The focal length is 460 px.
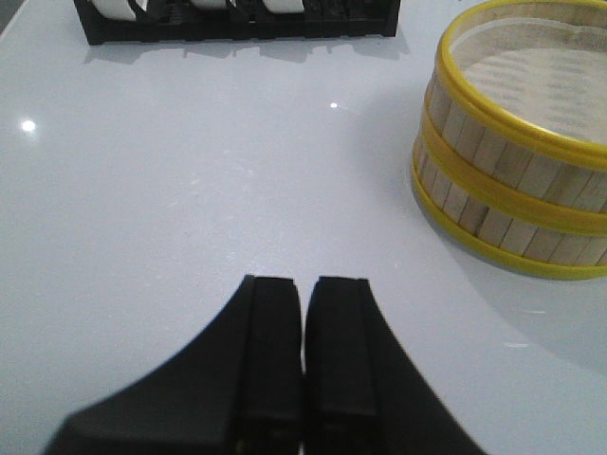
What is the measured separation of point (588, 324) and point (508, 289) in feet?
0.190

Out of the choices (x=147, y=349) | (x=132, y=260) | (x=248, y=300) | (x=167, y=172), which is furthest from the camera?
(x=167, y=172)

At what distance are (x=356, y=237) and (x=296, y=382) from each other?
0.321 m

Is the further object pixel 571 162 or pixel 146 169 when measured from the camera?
pixel 146 169

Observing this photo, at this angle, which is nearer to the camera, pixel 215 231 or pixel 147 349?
pixel 147 349

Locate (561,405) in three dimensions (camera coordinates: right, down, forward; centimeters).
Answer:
(16.8, 13.0, 30.5)

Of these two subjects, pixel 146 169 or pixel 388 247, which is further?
pixel 146 169

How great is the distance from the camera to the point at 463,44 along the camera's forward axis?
15.52 inches

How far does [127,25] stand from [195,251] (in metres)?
0.370

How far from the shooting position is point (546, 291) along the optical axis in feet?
1.189

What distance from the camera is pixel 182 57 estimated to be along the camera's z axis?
23.26 inches

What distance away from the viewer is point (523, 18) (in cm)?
42.3

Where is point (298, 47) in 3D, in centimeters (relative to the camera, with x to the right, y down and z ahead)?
(-0.8, -20.7, 60.8)

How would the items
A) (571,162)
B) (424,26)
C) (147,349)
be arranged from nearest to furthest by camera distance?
1. (571,162)
2. (147,349)
3. (424,26)

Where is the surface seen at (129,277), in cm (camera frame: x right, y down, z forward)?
(-13.8, 5.6, 36.8)

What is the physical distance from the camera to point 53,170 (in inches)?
17.57

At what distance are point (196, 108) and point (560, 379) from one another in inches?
16.55

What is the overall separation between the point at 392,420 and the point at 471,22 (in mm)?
397

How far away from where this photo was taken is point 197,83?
551 millimetres

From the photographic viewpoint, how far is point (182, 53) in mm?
596

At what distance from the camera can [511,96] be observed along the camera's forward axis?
379mm

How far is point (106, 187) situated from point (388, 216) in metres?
0.259

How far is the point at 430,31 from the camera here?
0.635m
